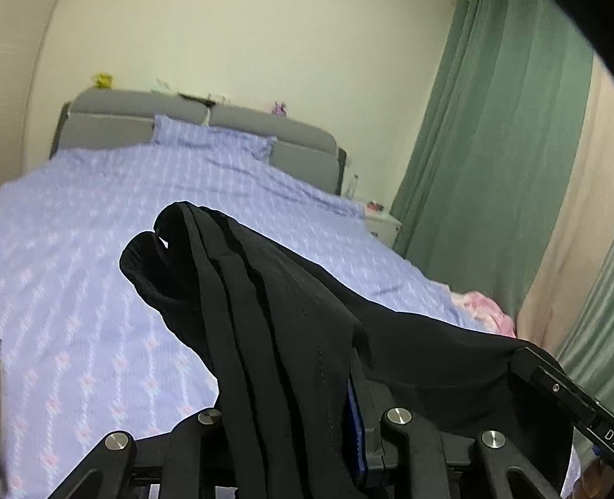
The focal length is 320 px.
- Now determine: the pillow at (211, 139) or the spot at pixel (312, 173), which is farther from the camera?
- The spot at pixel (312, 173).
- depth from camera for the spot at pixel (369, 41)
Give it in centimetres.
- Approx. 194.5 cm.
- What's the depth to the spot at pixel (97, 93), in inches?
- Approx. 56.3 in.
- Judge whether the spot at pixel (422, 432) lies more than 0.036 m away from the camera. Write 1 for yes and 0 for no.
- 1
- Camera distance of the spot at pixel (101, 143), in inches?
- Approx. 55.7 in.
